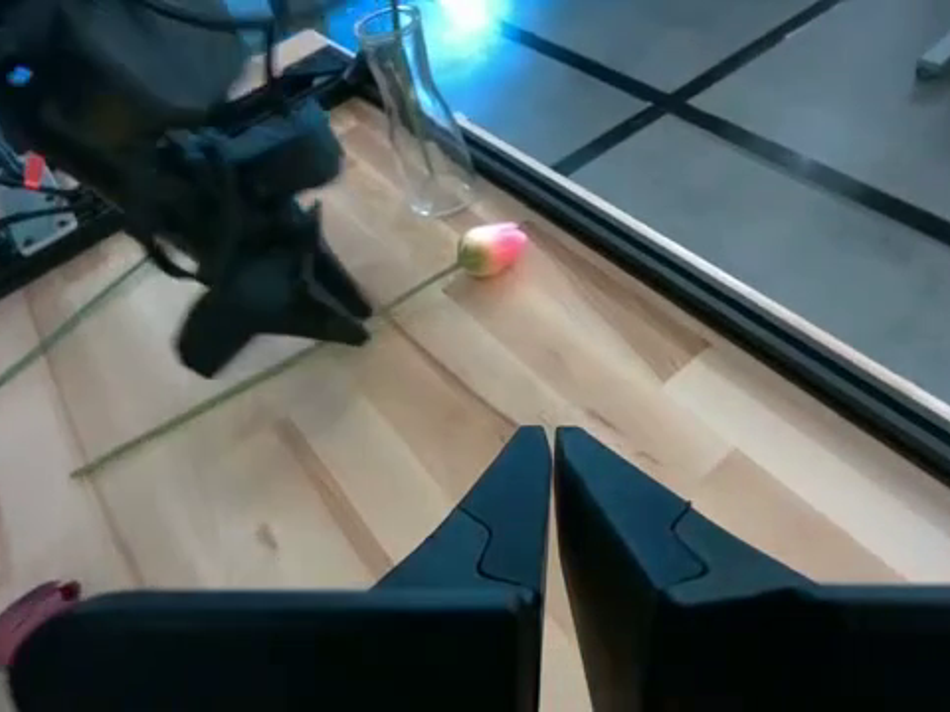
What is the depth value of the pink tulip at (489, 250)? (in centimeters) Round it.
44 centimeters.
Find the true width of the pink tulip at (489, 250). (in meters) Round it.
0.04 meters.
